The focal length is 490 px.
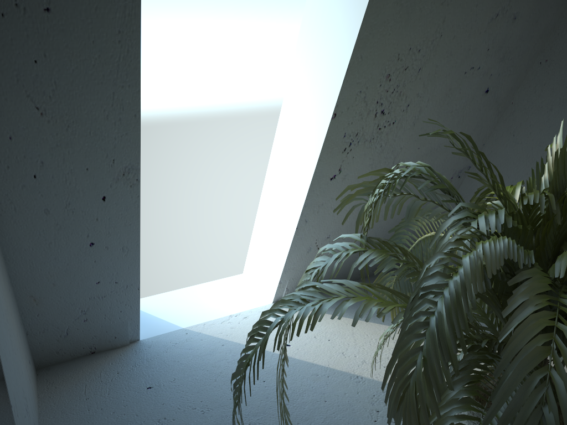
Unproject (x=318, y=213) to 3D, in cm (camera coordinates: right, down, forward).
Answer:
(15, 0, 210)

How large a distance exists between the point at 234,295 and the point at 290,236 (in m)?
0.59

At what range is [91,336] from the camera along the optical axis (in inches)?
79.5

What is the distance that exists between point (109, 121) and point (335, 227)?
118cm

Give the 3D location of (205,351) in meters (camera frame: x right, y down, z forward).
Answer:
(-0.32, 0.58, 2.03)

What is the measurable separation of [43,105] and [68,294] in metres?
0.80

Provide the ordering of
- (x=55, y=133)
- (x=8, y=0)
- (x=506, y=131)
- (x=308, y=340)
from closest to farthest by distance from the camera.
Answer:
(x=8, y=0), (x=55, y=133), (x=308, y=340), (x=506, y=131)

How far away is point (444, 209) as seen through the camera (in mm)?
1109

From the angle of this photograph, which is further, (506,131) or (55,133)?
(506,131)

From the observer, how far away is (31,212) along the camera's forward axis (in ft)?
4.77

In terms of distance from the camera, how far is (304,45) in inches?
70.8

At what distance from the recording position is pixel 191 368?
1900mm

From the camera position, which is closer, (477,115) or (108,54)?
(108,54)

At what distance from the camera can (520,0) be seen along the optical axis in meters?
1.72

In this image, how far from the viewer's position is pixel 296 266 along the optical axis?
7.66 feet

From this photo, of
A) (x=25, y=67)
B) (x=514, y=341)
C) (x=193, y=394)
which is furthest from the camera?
(x=193, y=394)

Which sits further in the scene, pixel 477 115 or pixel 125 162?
pixel 477 115

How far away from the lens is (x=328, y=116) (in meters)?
1.74

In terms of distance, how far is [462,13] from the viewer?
1644mm

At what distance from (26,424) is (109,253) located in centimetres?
61

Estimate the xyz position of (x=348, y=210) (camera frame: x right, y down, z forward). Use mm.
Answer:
(287, -9, 2186)

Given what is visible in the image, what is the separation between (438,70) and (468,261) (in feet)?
4.05

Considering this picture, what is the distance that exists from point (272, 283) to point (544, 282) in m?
1.73
